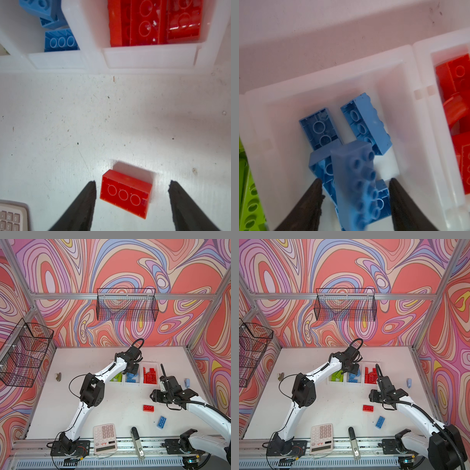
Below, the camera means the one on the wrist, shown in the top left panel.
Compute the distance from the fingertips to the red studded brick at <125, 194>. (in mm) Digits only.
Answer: 81
